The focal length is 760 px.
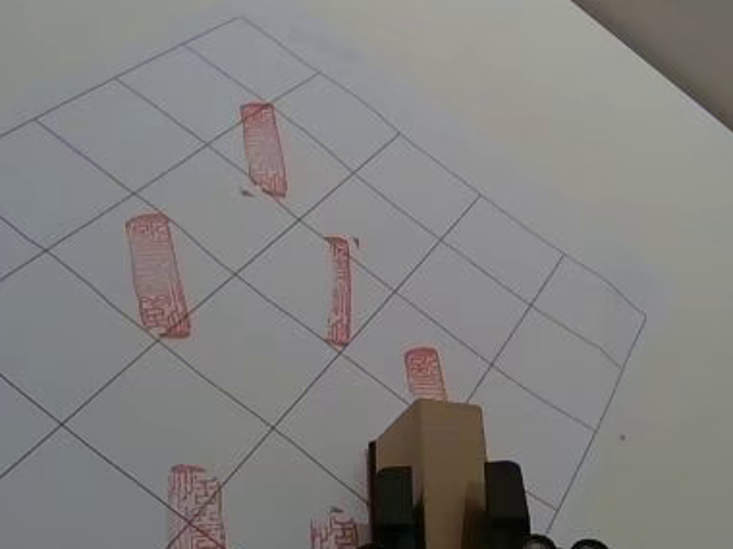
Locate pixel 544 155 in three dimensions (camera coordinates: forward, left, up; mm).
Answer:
(298, -71, 47)

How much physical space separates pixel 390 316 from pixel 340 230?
0.034 m

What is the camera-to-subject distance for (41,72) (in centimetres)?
24.2

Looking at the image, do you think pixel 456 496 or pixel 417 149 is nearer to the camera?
pixel 456 496

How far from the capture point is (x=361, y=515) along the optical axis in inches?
7.58

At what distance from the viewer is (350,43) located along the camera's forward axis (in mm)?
296

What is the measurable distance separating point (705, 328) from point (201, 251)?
0.182 metres

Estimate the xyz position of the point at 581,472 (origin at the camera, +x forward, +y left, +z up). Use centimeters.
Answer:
(22.1, -6.4, -5.9)

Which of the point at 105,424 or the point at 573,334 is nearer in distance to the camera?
the point at 105,424

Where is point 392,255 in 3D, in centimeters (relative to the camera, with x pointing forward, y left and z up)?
(24.4, -0.9, 0.6)

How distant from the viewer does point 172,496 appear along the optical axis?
181 mm

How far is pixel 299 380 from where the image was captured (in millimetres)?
209

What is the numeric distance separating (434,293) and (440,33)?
134 mm

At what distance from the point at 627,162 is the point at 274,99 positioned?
150 mm

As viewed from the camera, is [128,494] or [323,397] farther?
[323,397]

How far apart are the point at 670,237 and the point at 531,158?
2.54 inches

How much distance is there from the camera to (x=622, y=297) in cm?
26.7

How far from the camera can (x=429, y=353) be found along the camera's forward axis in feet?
0.746

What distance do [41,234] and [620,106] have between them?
0.809 ft

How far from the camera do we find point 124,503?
177 millimetres

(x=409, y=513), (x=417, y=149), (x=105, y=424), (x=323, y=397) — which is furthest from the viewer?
(x=417, y=149)

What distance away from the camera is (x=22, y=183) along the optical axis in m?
0.218

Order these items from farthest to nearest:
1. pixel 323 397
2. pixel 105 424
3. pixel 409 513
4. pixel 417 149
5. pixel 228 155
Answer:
pixel 417 149 → pixel 228 155 → pixel 323 397 → pixel 105 424 → pixel 409 513
